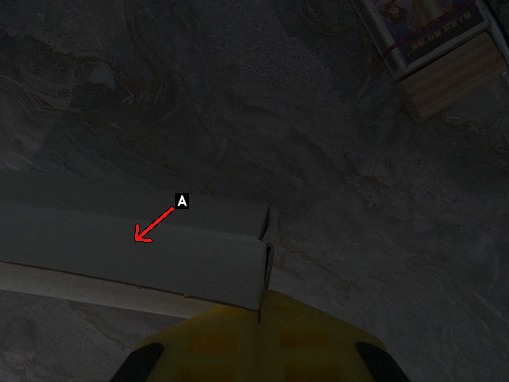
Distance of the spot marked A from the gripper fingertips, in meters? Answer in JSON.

{"answer_m": 0.045}

